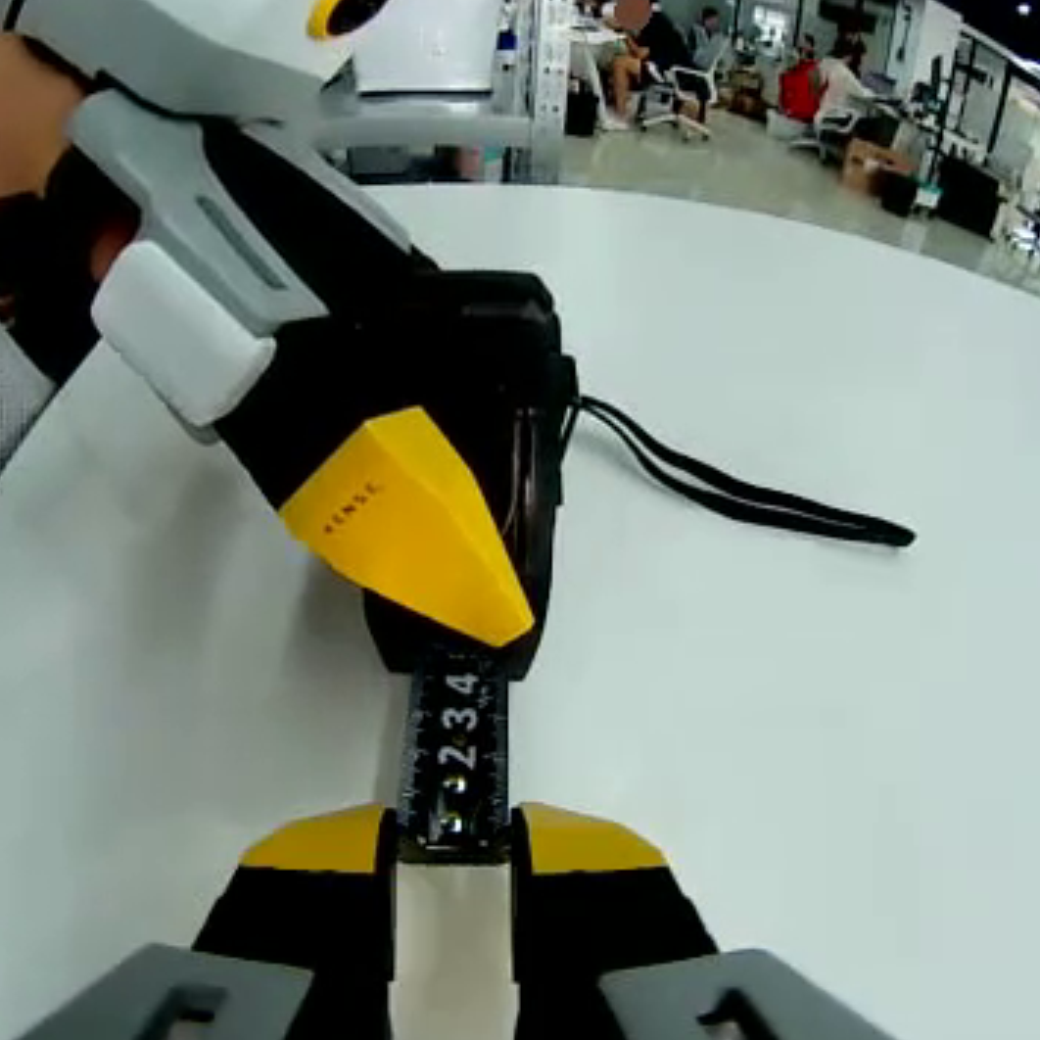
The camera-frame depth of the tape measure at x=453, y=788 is 118 millimeters.
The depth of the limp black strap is 208 millimeters.
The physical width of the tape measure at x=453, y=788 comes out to 22 millimeters.
